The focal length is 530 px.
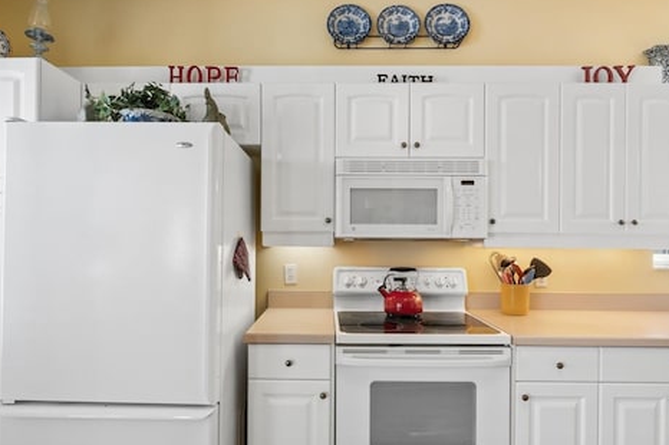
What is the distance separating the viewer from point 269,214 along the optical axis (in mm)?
2693

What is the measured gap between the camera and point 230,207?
2.19 meters

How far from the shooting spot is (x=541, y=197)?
8.84ft

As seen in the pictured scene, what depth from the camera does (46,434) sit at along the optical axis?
1.89 meters

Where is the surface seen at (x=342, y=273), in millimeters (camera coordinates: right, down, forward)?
(42, 283, 2901)

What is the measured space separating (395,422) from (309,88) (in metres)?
1.67

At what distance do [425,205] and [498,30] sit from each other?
1.20 meters

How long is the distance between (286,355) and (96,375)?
0.76 metres

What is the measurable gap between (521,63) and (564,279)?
4.14 feet

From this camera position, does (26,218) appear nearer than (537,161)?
Yes

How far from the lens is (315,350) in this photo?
2270mm

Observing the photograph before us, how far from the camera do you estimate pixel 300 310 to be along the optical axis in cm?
293

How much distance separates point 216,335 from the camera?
6.38 feet

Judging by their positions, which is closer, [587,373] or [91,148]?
[91,148]

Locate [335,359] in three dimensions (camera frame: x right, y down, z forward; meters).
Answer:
(0.00, 0.59, 2.25)

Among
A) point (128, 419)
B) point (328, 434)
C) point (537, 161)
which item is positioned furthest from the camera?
point (537, 161)

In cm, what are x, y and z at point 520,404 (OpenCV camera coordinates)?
(80, 78, 226)

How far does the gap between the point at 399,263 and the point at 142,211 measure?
158 cm

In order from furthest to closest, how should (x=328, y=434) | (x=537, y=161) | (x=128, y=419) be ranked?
(x=537, y=161) > (x=328, y=434) > (x=128, y=419)

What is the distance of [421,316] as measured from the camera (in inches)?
107

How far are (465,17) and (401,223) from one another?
1282 mm

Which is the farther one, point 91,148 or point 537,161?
point 537,161

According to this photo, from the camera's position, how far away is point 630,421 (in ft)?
7.41
